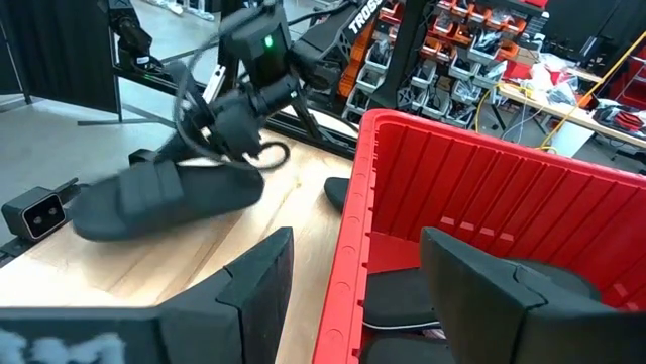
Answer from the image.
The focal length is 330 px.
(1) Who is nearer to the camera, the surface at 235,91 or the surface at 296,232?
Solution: Should be the surface at 235,91.
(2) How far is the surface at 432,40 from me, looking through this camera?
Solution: It's 206.9 cm away.
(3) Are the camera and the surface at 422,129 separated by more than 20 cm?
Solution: yep
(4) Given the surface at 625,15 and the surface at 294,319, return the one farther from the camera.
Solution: The farther one is the surface at 625,15.
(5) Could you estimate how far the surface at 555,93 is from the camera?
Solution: The camera is 217.3 cm from the surface at 555,93.
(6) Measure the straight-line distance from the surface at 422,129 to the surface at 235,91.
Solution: Around 25.2 cm, point to point.
